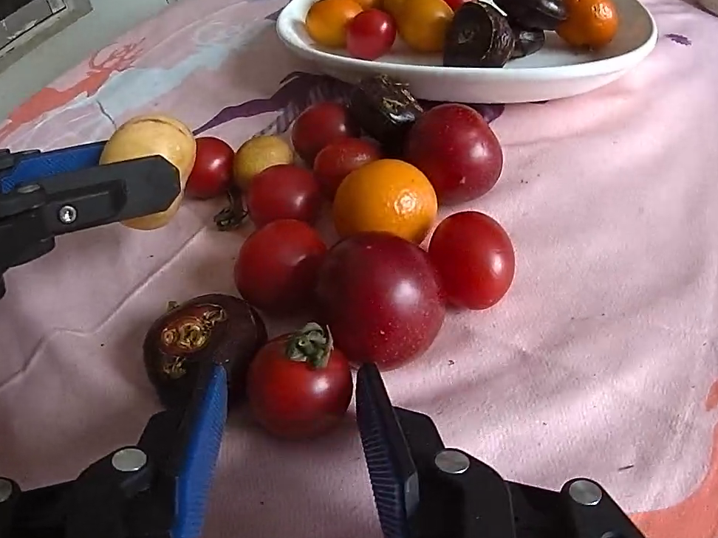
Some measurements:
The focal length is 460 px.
### Relative to where the small stemmed tomato @ x=299, y=386 is, is the small yellow fruit @ x=262, y=157 farther from the lens or closer to it?
Farther

### For grasp planning: is the width of the small stemmed tomato @ x=299, y=386 less than 6.3 centimeters? True or false?
True

### To drag the small stemmed tomato @ x=299, y=386 across to the small yellow fruit @ x=262, y=157, does it go up or down in the image?
Up

